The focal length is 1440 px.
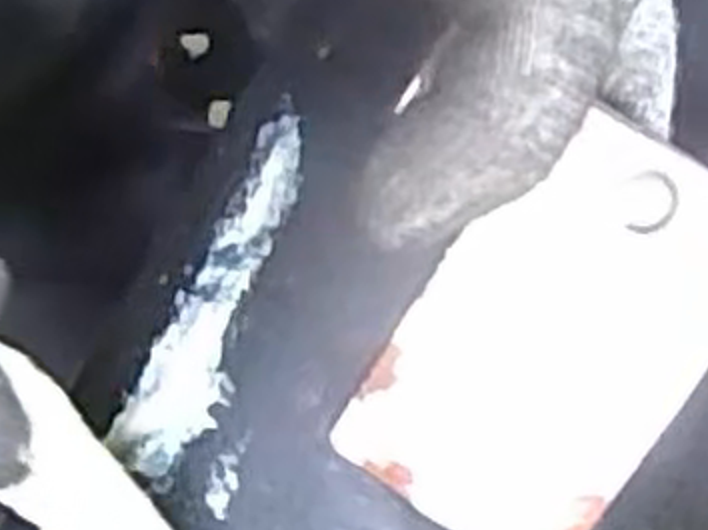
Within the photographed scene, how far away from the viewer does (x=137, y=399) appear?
32.5 cm

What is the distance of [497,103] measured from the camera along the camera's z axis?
256 mm

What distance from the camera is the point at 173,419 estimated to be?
31.7 cm

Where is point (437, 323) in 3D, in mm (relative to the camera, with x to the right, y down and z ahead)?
(16, 11, 283)

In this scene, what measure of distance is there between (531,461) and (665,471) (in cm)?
3.2

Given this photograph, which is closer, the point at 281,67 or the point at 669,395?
the point at 669,395

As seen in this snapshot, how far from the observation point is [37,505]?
0.312m

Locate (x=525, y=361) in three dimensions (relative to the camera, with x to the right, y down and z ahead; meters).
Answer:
(0.033, 0.019, 0.284)

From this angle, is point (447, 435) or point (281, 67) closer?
point (447, 435)

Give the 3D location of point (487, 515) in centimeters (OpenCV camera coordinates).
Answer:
(2.7, 5.0, 28.8)

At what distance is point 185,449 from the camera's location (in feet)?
1.029

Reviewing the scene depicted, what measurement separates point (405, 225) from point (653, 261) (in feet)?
0.165

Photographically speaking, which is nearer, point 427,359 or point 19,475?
point 427,359

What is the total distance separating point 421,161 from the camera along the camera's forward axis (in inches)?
10.35

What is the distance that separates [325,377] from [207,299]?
0.123ft

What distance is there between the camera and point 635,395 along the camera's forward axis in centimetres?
28.5

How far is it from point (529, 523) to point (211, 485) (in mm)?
69

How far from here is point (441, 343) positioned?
283 millimetres

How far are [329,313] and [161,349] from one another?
4.7 cm

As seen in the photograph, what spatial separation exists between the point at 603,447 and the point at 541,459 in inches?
0.49

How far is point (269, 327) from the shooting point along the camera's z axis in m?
0.307
